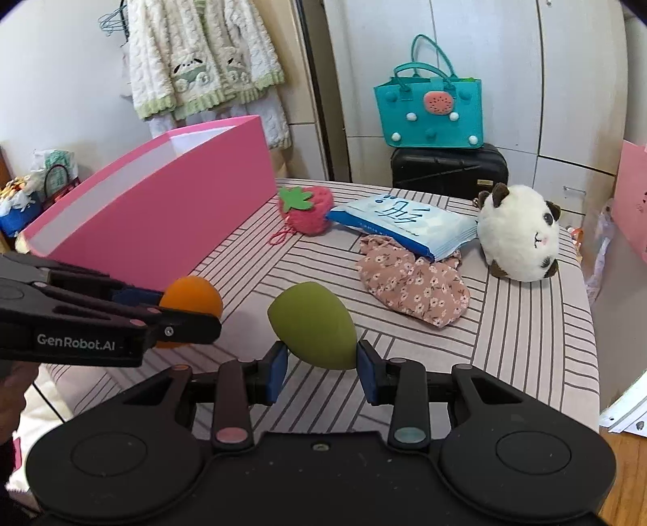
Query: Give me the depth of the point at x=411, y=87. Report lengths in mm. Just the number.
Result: 634
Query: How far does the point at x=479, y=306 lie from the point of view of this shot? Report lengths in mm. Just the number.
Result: 194
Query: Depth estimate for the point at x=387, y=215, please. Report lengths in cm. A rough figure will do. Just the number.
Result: 25
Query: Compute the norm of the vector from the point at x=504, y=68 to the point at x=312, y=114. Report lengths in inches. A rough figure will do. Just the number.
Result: 30
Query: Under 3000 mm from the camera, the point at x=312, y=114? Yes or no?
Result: yes
